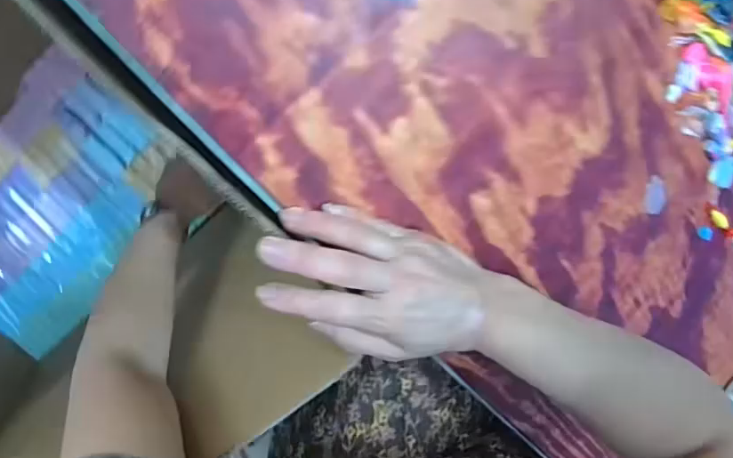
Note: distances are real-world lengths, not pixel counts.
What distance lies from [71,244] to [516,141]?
716 millimetres

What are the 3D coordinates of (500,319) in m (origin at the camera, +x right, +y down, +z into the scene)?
(0.088, 0.060, 0.349)

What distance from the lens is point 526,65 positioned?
364 millimetres

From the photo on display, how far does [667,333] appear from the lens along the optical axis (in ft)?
1.61

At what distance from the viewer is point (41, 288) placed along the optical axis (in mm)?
782

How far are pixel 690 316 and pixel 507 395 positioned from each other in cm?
22.9

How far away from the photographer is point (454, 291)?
0.34 metres

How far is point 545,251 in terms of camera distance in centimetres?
41.1

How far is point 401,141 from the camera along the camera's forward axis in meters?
0.35

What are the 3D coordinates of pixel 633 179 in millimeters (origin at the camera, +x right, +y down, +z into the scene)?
(225, -33, 419)

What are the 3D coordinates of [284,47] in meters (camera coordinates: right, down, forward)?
(-0.049, -0.110, 0.318)

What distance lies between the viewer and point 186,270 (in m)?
0.60

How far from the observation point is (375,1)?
1.064 ft

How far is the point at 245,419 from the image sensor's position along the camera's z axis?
39.3 centimetres
